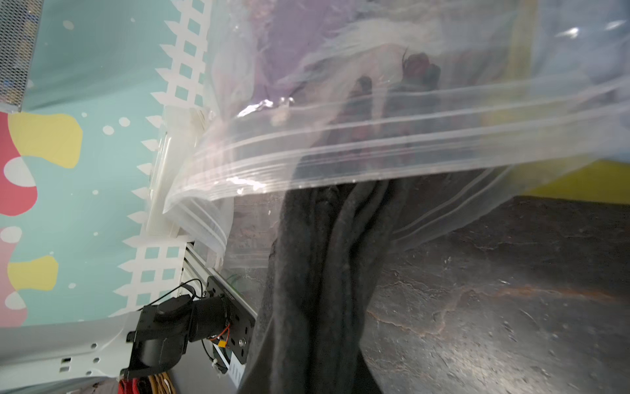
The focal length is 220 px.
3D distance between point (102, 107) and point (510, 298) (cm) = 76.0
point (161, 226) depth value (cm) = 48.7
estimated depth of point (102, 107) (cm) = 50.9
point (510, 298) depth (from camera) (cm) = 15.9
farther from viewpoint point (135, 189) vs point (453, 260) = point (135, 189)
